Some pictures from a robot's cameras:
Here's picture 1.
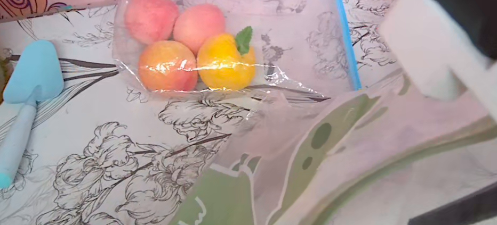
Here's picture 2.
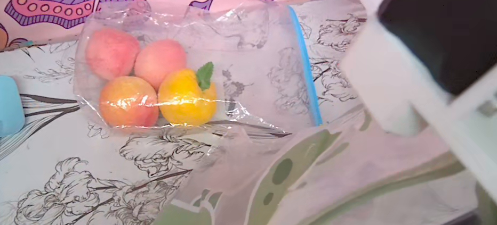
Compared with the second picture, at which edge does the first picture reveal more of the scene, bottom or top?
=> bottom
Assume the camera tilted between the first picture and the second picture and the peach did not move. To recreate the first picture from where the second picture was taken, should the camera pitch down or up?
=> down
